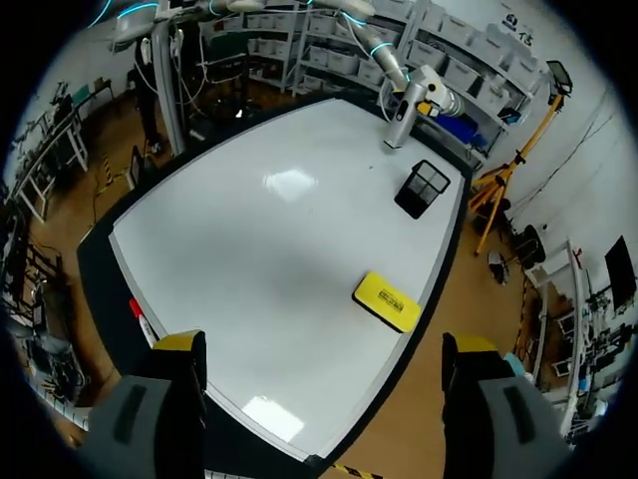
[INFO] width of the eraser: 55 millimetres
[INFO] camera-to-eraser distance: 301 millimetres
